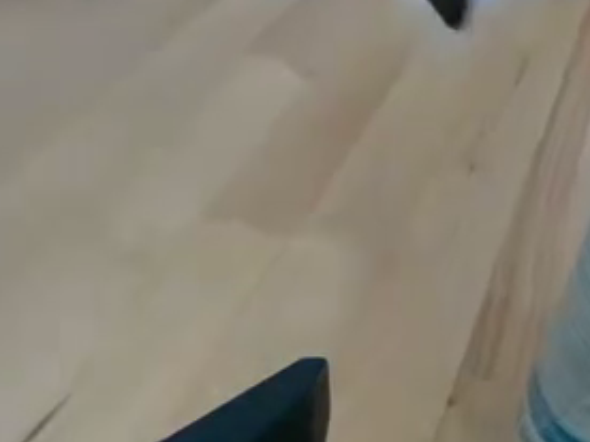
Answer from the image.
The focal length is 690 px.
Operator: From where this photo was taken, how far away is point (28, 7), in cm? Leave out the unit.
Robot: 48.4
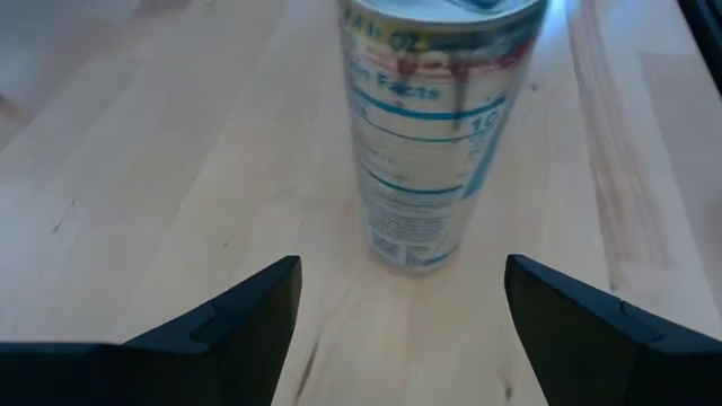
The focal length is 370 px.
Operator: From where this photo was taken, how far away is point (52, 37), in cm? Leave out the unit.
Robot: 30.9
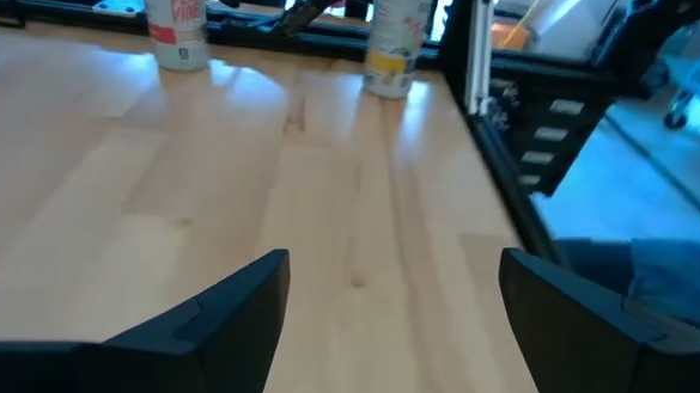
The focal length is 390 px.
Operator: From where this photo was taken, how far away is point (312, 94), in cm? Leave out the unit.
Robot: 42.2
